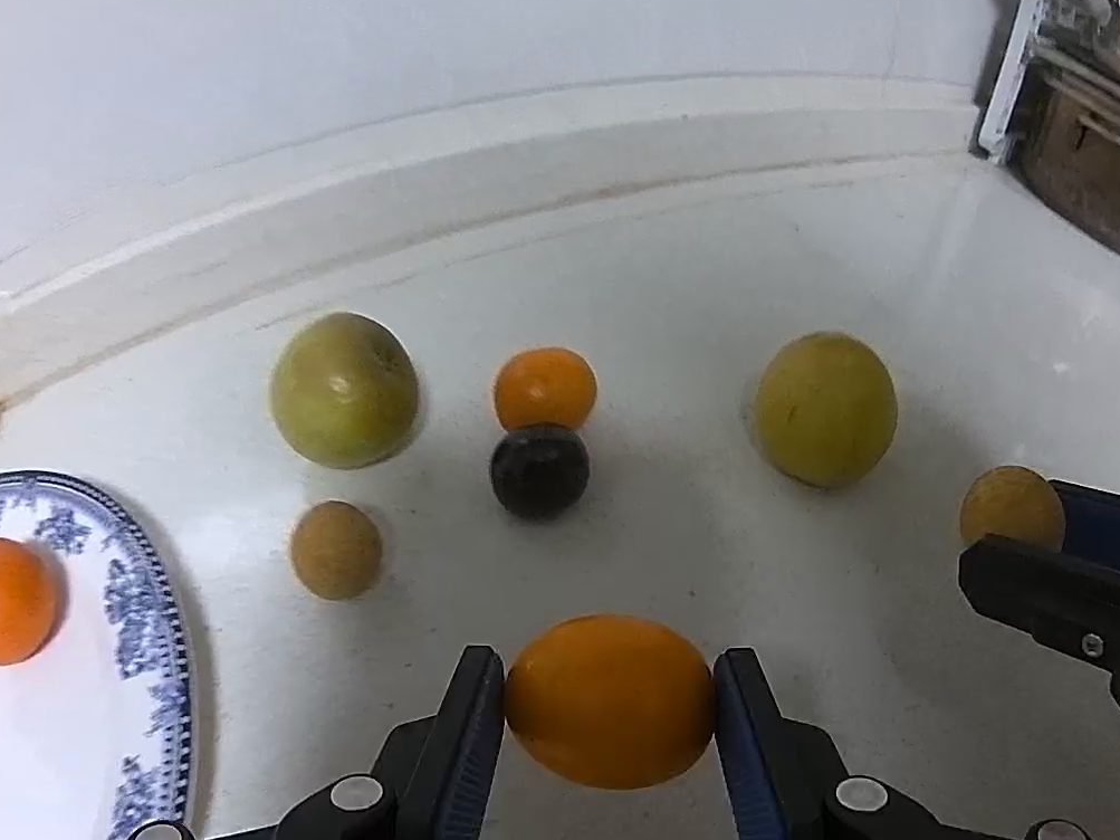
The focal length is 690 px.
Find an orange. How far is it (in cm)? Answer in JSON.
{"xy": [605, 698], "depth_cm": 10.8}
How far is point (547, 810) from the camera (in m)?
0.156
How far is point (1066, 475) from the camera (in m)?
0.243
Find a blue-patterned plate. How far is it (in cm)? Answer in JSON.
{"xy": [59, 774], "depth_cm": 13.6}
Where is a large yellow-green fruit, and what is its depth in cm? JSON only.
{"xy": [345, 381], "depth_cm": 19.1}
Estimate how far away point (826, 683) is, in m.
0.182
